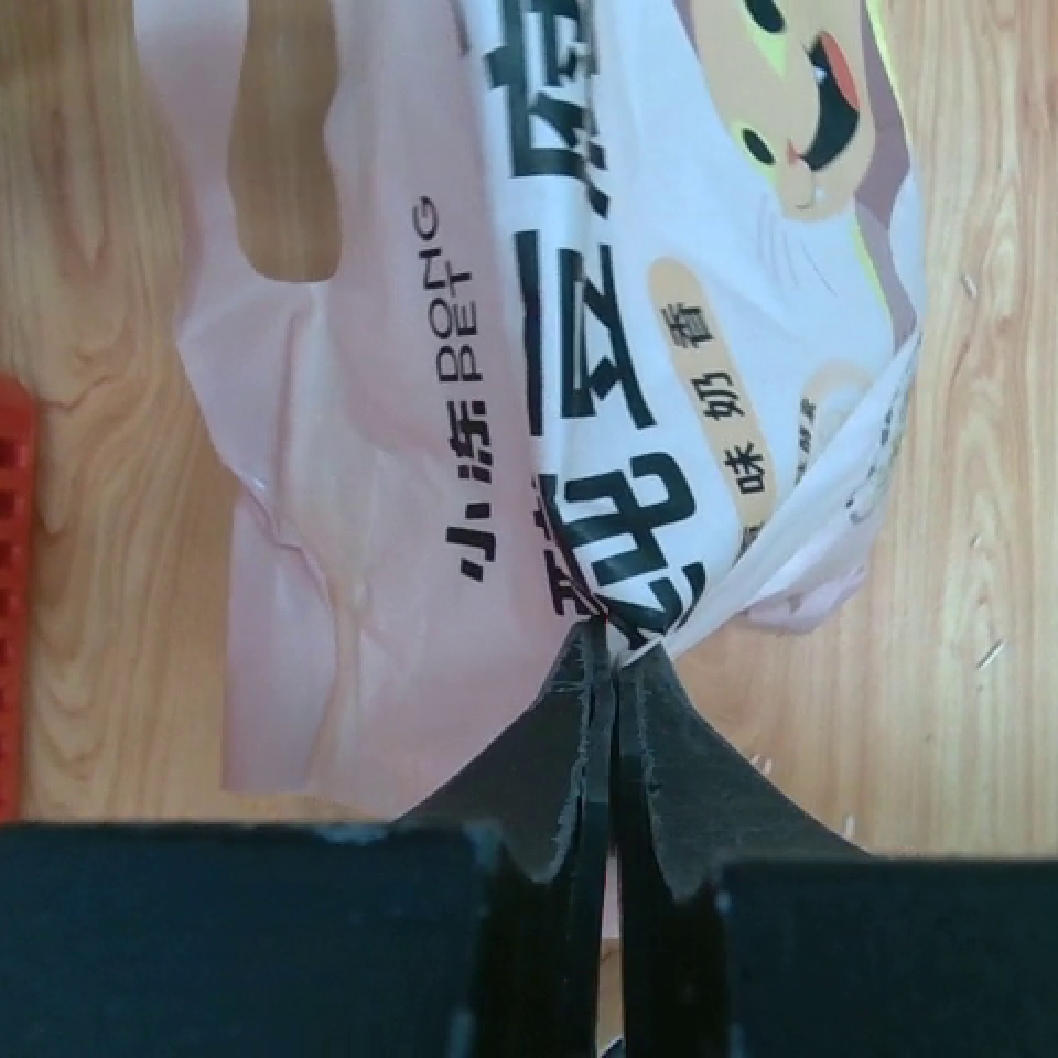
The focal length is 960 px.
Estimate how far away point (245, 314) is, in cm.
19.5
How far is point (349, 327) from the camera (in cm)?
18.8
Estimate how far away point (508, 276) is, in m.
0.121
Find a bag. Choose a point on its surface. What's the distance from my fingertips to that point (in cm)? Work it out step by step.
Where the fingertips would meet: pixel (616, 650), depth ≈ 14.9 cm
Bag: pixel (558, 424), depth ≈ 12.3 cm
Ahead = object depth - fingertip depth = 12.3 - 14.9 = -2.6 cm
Right of the fingertips ≈ -0.7 cm
Down from the fingertips ≈ -3.2 cm
Straight-line distance = √(ahead² + right² + down²) = √((-2.6)² + (-0.7)² + (-3.2)²) = 4.2 cm
